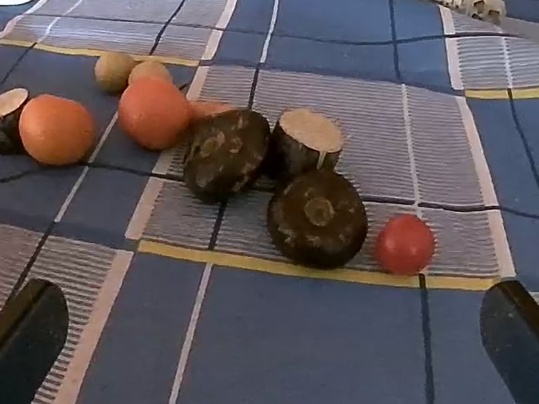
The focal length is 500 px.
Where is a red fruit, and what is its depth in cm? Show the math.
Location: (404, 247)
Edge pixels: (382, 267), (426, 224)
Apparent size = sqrt((426 - 382)^2 + (267 - 224)^2) = 62 px
Actual size: about 2.5 cm
Distance = focal length * actual size / apparent size = 500 * 2.5 / 62 = 20.2 cm
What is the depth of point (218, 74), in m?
0.316
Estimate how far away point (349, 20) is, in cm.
36.4
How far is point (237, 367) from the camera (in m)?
0.165
